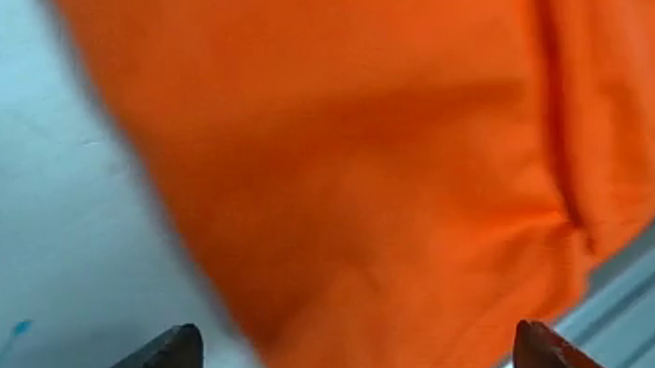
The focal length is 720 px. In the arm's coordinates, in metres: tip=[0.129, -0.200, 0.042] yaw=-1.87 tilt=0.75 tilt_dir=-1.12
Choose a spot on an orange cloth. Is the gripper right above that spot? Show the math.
Orange cloth: pixel (417, 23)
Spot straight below the gripper: (291, 274)
Gap right in the image ≈ 0.033 m
Gap up in the image ≈ 0.056 m
Image right, in the arm's axes = (cos(yaw), sin(yaw)) = (cos(-1.87), sin(-1.87)) = (-0.295, -0.956)
Image up, in the arm's axes = (-sin(yaw), cos(yaw)) = (0.956, -0.295)
Move = gap right × image right + gap up × image up = 0.033 × (-0.295, -0.956) + 0.056 × (0.956, -0.295) = (0.044, -0.048) m
Target = tip + move = (0.129, -0.200) + (0.044, -0.048) = (0.173, -0.248) m
Distance to move = √(0.044² + (-0.048)²) = 0.065 m
Lined up (within 0.02 m)? 0.065 ≥ 0.02, so no
